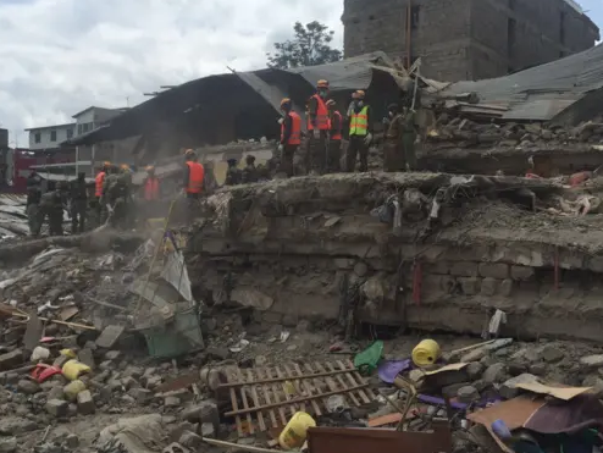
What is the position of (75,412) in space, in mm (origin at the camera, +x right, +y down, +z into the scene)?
(-2524, 2068, 6760)

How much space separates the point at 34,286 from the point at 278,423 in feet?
22.4

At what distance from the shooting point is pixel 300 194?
27.9 feet

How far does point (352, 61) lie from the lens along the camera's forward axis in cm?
1672

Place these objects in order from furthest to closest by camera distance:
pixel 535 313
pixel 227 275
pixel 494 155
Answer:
pixel 494 155 → pixel 227 275 → pixel 535 313

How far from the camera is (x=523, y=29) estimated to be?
27.0m

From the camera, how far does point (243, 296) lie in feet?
29.8

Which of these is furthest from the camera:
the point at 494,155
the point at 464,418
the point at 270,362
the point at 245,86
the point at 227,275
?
the point at 245,86

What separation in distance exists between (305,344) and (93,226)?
30.1ft

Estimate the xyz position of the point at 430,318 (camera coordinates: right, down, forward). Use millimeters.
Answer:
(1526, 1087, 7348)

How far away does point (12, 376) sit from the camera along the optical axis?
7.60 m

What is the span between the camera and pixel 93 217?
15400 mm

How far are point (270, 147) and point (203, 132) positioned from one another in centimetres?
541

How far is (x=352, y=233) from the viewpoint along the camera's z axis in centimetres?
799

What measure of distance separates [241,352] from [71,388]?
2183 millimetres

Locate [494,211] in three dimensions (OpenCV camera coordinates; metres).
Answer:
(2.24, -0.17, 7.20)

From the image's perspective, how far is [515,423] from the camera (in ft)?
15.7

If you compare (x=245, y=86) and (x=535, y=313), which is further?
(x=245, y=86)

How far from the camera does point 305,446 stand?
18.2 ft

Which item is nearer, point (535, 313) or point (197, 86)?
point (535, 313)

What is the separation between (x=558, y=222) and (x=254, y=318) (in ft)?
14.2

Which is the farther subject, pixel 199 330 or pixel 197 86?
pixel 197 86

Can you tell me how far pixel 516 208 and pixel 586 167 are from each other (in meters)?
4.34
